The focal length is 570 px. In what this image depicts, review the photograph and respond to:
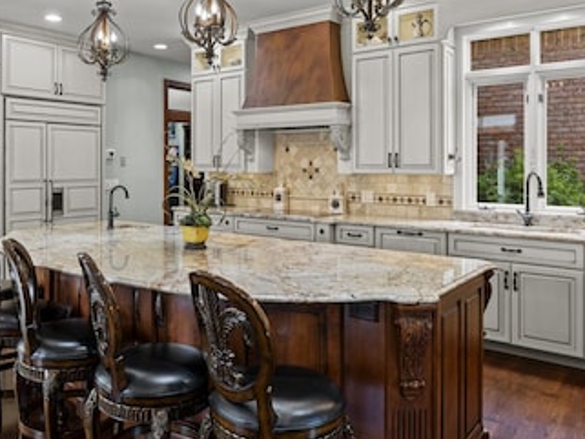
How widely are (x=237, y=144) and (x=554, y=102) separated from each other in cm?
302

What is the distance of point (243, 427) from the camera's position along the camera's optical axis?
6.43 feet

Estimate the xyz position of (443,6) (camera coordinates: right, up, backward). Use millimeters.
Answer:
(1222, 1755, -4677)

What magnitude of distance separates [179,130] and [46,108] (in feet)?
7.74

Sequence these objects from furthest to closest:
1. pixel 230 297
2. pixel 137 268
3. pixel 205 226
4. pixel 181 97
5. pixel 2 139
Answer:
pixel 181 97 > pixel 2 139 > pixel 205 226 > pixel 137 268 > pixel 230 297

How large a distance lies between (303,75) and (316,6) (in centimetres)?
65

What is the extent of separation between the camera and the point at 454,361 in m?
2.64

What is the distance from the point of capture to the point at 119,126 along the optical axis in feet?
23.3

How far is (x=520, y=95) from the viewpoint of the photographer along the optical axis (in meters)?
4.80

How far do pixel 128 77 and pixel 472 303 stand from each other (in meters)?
5.75

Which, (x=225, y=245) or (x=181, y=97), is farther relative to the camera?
(x=181, y=97)

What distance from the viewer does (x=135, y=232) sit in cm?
389

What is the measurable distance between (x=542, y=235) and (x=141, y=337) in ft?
9.20

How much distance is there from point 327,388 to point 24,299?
139 centimetres

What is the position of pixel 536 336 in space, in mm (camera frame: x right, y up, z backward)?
(1664, -785, -4255)

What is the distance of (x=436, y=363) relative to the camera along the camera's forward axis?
245 centimetres

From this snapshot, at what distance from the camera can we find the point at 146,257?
9.49 feet

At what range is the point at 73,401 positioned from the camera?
3.28 metres

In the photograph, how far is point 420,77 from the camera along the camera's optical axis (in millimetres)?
4889

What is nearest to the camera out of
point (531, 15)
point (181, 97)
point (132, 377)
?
point (132, 377)

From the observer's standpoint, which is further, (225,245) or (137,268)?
(225,245)

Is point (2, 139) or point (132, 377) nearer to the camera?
point (132, 377)

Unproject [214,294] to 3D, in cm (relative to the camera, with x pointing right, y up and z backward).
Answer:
(-27, -24, -190)
